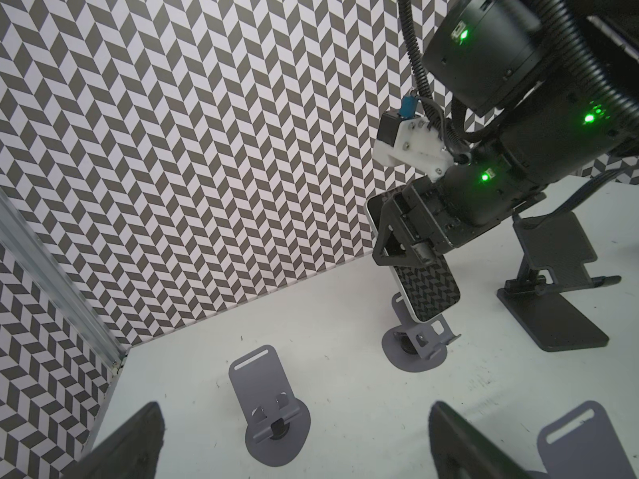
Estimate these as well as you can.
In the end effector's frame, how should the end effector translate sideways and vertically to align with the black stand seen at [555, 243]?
The sideways and vertical offset from the gripper's axis to the black stand seen at [555, 243] is 32.6 centimeters to the right and 4.4 centimeters down.
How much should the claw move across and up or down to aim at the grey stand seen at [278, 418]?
Jog 0.8 centimeters to the left and 20.6 centimeters down.
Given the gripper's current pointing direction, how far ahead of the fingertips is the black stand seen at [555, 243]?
Roughly 23.4 centimeters ahead of the tips.
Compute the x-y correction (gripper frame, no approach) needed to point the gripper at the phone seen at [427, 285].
To line the gripper up with the phone seen at [427, 285] in its own frame, it should move 16.0 centimeters to the right and 7.6 centimeters down.
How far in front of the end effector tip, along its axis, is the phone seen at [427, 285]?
That'd be 19.5 centimeters.
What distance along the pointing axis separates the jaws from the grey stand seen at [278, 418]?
Around 13.5 centimeters forward.
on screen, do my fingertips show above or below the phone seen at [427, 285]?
In the image, the fingertips are below the phone seen at [427, 285].
